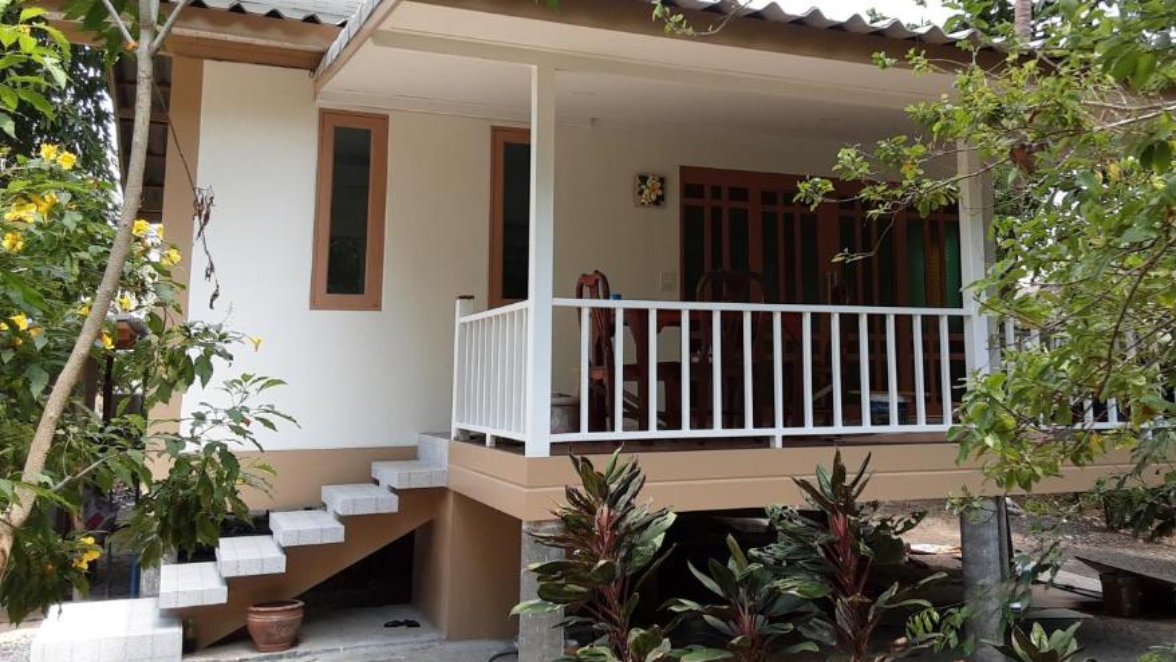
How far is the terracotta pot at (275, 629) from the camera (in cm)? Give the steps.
Endpoints: (245, 624), (303, 624)
Physical size ≈ 31.9 cm
Size in pixels = 303 - 245 = 58 px
Focal length ≈ 1040 px
Depth = focal length × physical size / size in pixels = 1040 × 31.9 / 58 = 572.0 cm
